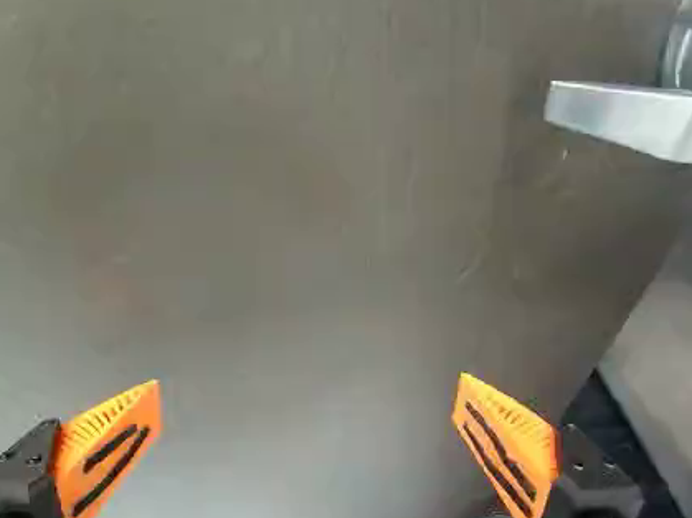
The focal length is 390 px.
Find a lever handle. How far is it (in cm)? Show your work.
Position in the image: (676, 126)
Edge pixels: (679, 90), (684, 163)
Size in the image = sqrt((684 - 679)^2 + (163 - 90)^2) = 73 px
Physical size ≈ 2.2 cm
Distance = focal length * physical size / size in the image = 390 * 2.2 / 73 = 11.8 cm
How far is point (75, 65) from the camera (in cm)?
9.8
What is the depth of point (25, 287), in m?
0.13
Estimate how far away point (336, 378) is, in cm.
23.4
